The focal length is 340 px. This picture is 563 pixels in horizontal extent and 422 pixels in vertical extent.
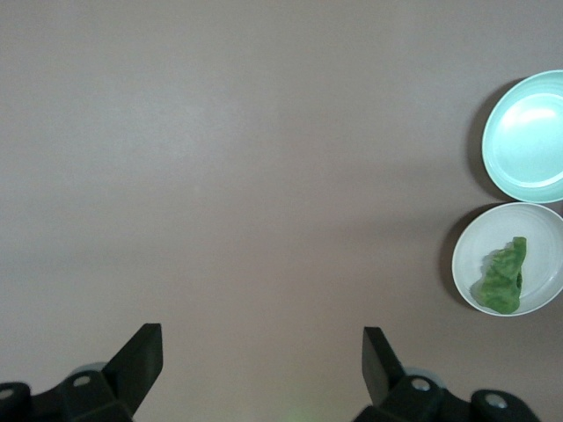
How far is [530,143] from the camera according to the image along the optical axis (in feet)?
1.75

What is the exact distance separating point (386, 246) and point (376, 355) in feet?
1.58

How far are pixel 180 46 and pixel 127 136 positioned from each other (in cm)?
16.9

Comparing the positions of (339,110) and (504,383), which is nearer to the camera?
(339,110)

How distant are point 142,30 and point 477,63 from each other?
0.52 m

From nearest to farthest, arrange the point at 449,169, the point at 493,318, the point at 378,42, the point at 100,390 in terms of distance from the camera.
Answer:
the point at 100,390 → the point at 378,42 → the point at 449,169 → the point at 493,318

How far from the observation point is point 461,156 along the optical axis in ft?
1.80

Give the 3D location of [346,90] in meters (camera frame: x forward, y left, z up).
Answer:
(0.534, -0.097, 0.195)

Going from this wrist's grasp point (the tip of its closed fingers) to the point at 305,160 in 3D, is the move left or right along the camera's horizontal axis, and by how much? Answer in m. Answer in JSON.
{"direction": "right", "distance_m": 0.045}

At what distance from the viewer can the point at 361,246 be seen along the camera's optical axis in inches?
23.06

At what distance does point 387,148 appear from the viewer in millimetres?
550

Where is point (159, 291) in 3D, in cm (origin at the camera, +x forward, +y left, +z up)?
(61.6, 22.6, -13.9)

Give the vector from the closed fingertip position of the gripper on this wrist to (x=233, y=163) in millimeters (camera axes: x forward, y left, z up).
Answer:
(399, 73, 146)

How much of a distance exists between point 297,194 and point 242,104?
0.17 m

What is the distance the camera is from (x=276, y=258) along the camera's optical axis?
1.951 ft

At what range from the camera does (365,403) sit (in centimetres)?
64.9

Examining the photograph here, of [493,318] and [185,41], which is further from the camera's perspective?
[493,318]

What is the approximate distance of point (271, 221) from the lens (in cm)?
58.1

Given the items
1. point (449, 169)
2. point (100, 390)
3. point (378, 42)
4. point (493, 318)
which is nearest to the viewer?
point (100, 390)

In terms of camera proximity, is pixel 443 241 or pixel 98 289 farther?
pixel 98 289

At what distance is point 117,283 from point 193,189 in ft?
0.75

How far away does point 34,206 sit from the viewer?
1.935ft

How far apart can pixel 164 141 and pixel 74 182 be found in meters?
0.17

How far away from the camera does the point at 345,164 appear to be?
55.8cm

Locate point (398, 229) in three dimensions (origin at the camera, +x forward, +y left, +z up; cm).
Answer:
(57.8, -19.3, -2.6)

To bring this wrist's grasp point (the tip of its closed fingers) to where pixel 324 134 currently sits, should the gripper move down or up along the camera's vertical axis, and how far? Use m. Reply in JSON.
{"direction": "up", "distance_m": 0.192}

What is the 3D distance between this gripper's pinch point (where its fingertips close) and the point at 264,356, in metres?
0.51
